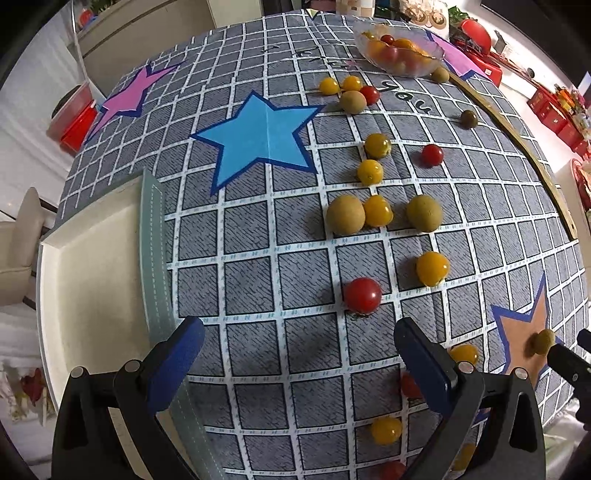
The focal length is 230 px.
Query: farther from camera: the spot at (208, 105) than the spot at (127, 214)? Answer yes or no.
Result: yes
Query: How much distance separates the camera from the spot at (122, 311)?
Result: 14.7cm
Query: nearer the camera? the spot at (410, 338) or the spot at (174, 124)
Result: the spot at (410, 338)
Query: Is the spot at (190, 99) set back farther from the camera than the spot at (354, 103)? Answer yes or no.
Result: yes
